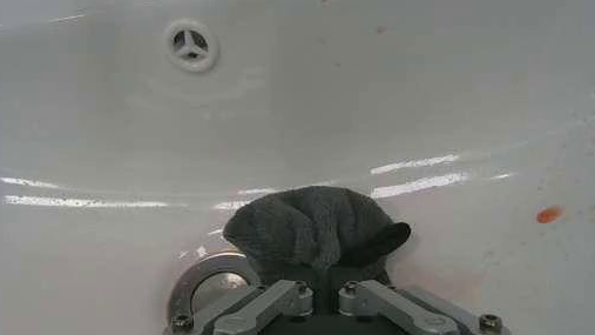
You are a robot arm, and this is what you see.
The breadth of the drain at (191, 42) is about 0.026 m.
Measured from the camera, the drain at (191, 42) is 0.230 m away.
